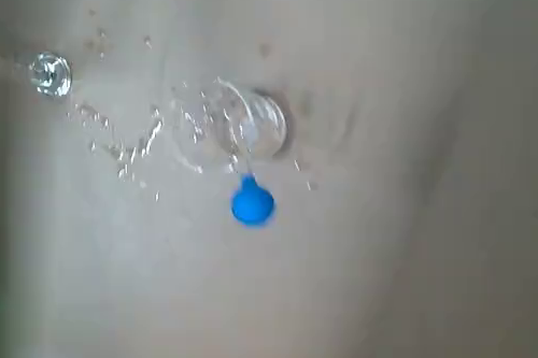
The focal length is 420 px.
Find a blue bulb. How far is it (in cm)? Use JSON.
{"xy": [253, 202], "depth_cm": 32.3}
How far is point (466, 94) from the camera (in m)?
0.46
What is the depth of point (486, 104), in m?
0.46
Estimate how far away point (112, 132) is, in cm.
57.0
